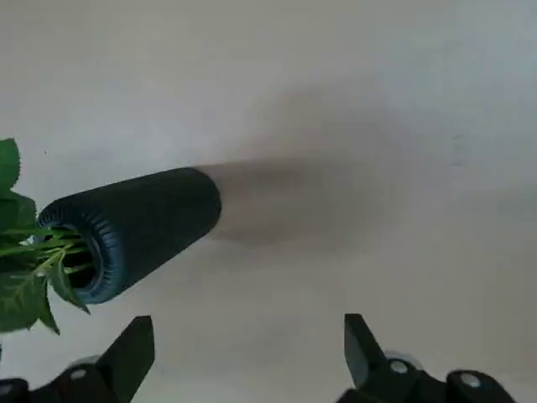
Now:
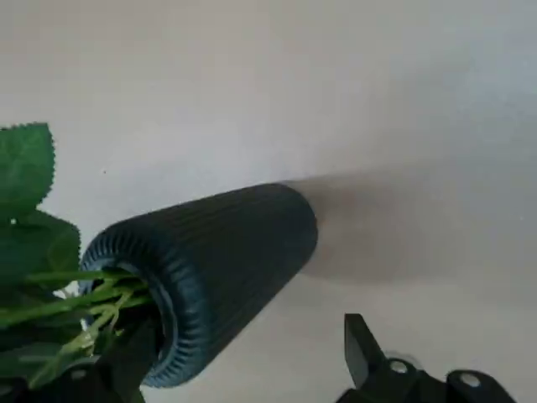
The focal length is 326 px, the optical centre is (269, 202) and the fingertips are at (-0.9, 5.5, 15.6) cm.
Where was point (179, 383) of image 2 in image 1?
[107, 299]
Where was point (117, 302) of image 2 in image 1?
[63, 247]
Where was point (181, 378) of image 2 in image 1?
[108, 295]
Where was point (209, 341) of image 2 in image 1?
[125, 272]
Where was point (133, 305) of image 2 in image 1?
[75, 252]
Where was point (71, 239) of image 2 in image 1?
[30, 208]
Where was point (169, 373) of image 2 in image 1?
[99, 292]
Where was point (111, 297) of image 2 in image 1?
[58, 245]
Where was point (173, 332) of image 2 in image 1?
[100, 267]
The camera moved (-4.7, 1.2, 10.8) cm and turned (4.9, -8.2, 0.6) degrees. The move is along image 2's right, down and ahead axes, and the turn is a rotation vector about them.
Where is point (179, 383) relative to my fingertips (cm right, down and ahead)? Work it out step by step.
Match in image 1: (107, 299)
Lens distortion: small
With the camera's turn undone = (107, 299) rotated by (-4.9, 8.2, -0.6) degrees = (159, 325)
Parallax in y = 325 - 383 = -58 px
Pixels from centre = 325 - 202 = 123 px
Depth = (focal length × move down - pixels from centre × move ahead) / parallax = (326 × 1.2 - 123 × 10.8) / (-58) = (391.2 - 1328.4) / (-58) = -937.2 / (-58) = 16.2 cm
Right of the camera = (x - centre x) × depth / focal length = (179 - 269) × 16.2 / 326 = -4.5 cm
Down from the camera = (y - centre y) × depth / focal length = (383 - 202) × 16.2 / 326 = 9.0 cm
Offset = (right, down, depth) - fingertips = (-4.5, 9.0, 16.2) - (-0.9, 5.5, 15.6) = (-3.6, 3.5, 0.6) cm
Between the fingers? no
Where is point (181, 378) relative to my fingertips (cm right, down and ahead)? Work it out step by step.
Match in image 1: (108, 295)
Lens distortion: small
With the camera's turn undone = (108, 295) rotated by (-4.9, 8.2, -0.6) degrees = (160, 321)
Parallax in y = 321 - 378 = -57 px
Pixels from centre = 321 - 202 = 119 px
Depth = (focal length × move down - pixels from centre × move ahead) / parallax = (326 × 1.2 - 119 × 10.8) / (-57) = (391.2 - 1285.2) / (-57) = -894 / (-57) = 15.7 cm
Right of the camera = (x - centre x) × depth / focal length = (181 - 269) × 15.7 / 326 = -4.2 cm
Down from the camera = (y - centre y) × depth / focal length = (378 - 202) × 15.7 / 326 = 8.5 cm
Offset = (right, down, depth) - fingertips = (-4.2, 8.5, 15.7) - (-0.9, 5.5, 15.6) = (-3.3, 3.0, 0.1) cm
Between the fingers? no
